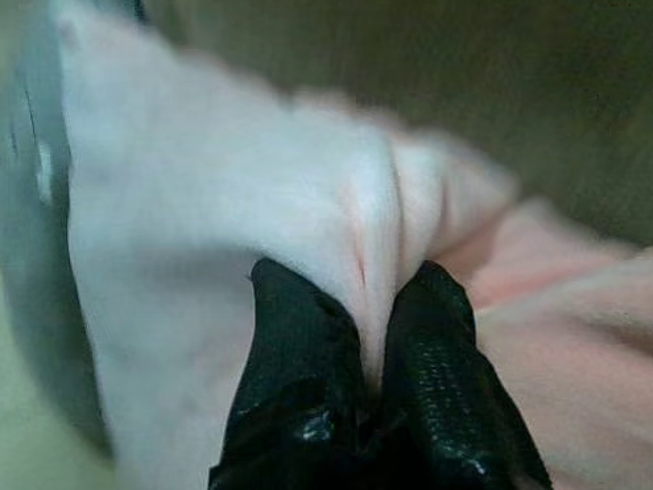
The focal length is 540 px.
Has pixel (x=351, y=283) got more than 37 mm of space between it and the camera?
[a] Yes
[b] No
Answer: a
Pixel (x=604, y=180) vs pixel (x=420, y=167): how much deeper into the scene is the first?
[a] 308 mm
[b] 82 mm
[c] 128 mm
[d] 198 mm
Answer: b
From the viewpoint of this shot, is pixel (x=341, y=180) under 200 mm away?
[a] Yes
[b] No
Answer: a
Give an estimate of the distance between pixel (x=351, y=283) and pixel (x=172, y=156).
[a] 160 mm
[b] 333 mm
[c] 37 mm
[d] 77 mm
Answer: d
